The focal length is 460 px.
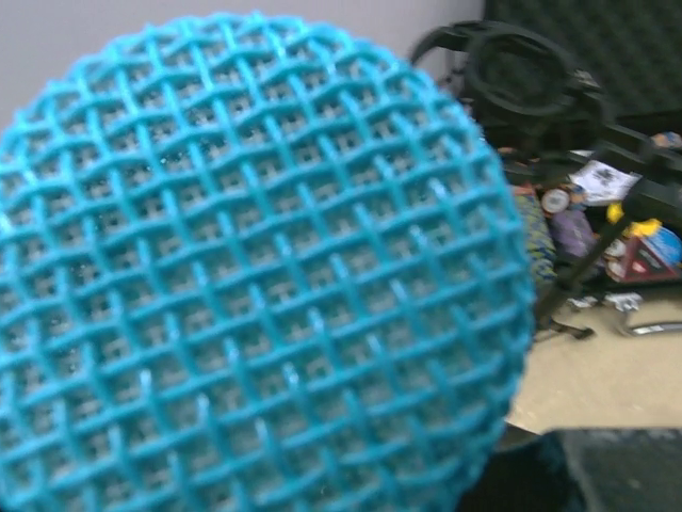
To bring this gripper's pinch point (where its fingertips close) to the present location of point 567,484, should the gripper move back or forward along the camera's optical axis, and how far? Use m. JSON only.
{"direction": "back", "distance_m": 0.116}

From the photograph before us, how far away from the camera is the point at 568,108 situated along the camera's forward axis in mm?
206

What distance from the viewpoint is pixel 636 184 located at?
0.213 metres

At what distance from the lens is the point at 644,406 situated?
436 millimetres

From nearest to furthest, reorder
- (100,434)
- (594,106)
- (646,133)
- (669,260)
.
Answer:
(100,434) < (594,106) < (669,260) < (646,133)

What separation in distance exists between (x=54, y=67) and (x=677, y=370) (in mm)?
602

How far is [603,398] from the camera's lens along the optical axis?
1.444 feet

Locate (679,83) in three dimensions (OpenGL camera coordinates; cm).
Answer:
(39.2, 20.0, -54.1)

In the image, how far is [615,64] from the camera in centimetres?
52.2

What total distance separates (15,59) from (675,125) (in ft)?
2.212

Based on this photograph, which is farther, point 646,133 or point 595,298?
point 646,133

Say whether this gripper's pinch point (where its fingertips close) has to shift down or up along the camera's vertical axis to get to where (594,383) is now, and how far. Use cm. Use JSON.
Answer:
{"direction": "down", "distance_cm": 9.8}

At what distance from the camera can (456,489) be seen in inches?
1.22

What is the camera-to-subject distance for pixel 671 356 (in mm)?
458

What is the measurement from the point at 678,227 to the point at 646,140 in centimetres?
37.1

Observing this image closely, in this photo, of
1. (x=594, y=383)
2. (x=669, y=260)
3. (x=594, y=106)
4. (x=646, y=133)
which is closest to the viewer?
(x=594, y=106)

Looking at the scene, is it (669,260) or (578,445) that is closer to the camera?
(578,445)

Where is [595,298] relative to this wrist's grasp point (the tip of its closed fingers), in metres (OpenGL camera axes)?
(0.261, -0.016, -0.305)

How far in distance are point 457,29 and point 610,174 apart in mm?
400

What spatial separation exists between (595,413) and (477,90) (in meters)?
0.368

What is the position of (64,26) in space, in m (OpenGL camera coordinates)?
(-0.189, 0.157, -0.305)

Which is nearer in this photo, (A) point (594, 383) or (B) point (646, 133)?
(A) point (594, 383)

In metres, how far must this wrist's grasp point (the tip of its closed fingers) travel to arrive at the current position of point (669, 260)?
0.494

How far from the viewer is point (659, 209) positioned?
0.693ft

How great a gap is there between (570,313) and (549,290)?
0.597 ft

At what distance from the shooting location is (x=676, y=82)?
0.540 metres

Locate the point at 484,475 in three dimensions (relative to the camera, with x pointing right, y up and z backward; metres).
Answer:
(0.010, -0.016, -0.033)
